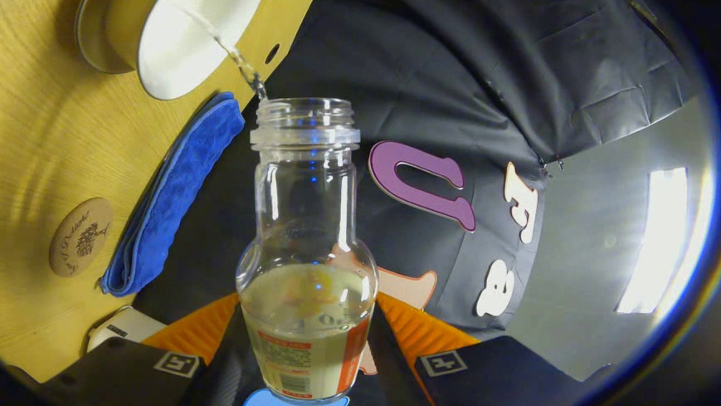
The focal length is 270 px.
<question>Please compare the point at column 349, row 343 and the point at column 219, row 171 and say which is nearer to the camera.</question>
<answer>Comparing how far the point at column 349, row 343 and the point at column 219, row 171 are from the camera, the nearer is the point at column 349, row 343.</answer>
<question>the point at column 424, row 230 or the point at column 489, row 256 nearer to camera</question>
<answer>In the comparison between the point at column 424, row 230 and the point at column 489, row 256, the closer to the camera is the point at column 424, row 230.</answer>
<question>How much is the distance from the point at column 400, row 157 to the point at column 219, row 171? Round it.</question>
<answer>The segment joining the point at column 400, row 157 and the point at column 219, row 171 has a length of 46 cm.</answer>
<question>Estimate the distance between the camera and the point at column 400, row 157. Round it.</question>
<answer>The point at column 400, row 157 sits 70 cm from the camera.</answer>
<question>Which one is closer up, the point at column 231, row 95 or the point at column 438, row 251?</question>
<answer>Looking at the point at column 231, row 95 and the point at column 438, row 251, the camera sits closer to the point at column 231, row 95.</answer>
